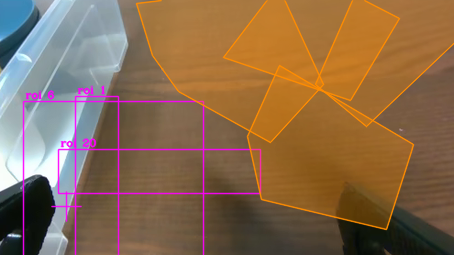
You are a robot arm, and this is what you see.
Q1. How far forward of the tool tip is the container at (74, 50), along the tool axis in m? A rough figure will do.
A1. 0.18 metres

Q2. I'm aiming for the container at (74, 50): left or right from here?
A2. Left

